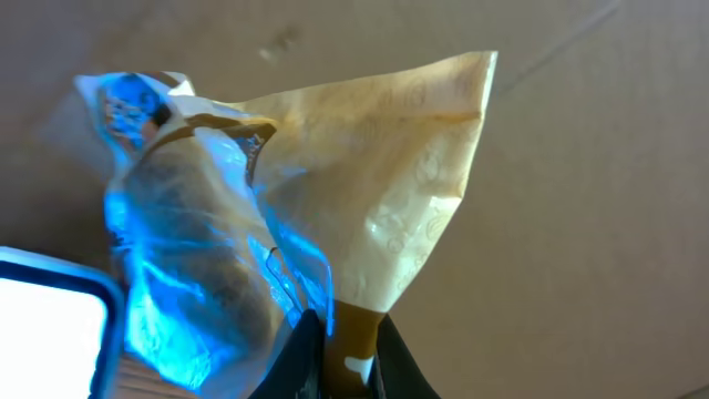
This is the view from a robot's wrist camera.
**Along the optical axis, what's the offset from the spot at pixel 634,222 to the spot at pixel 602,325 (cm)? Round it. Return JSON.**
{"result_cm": 8}

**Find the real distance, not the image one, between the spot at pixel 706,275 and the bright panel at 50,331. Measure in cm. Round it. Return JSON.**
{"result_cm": 51}

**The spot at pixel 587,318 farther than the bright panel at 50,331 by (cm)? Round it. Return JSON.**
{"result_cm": 21}

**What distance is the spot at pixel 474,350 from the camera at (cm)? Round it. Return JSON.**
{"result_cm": 35}

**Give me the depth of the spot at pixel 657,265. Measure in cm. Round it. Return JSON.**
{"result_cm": 33}

